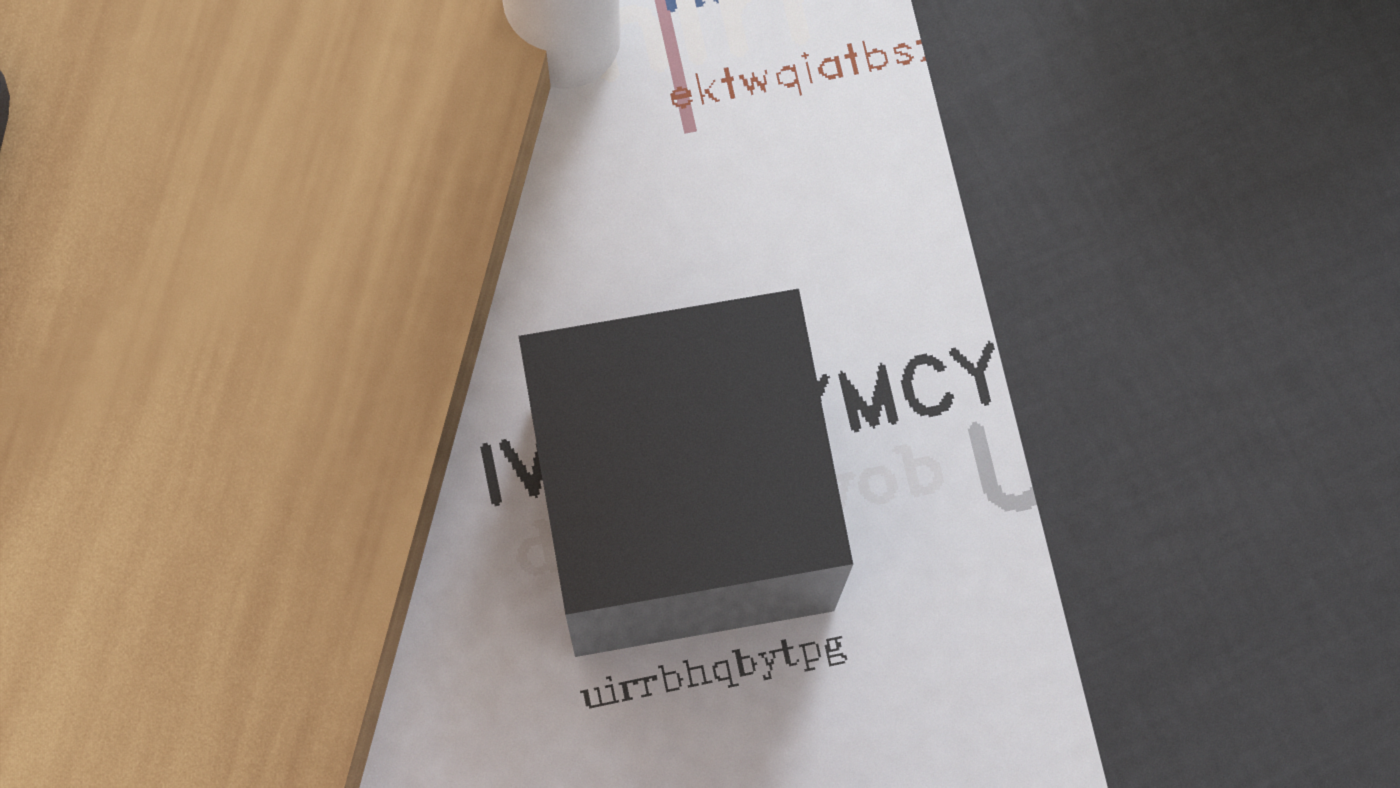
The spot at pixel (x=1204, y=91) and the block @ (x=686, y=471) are 10.7 centimetres apart.
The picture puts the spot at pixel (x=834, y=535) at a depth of 31.8 centimetres.
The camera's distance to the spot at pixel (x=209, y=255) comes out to 34.9 centimetres.
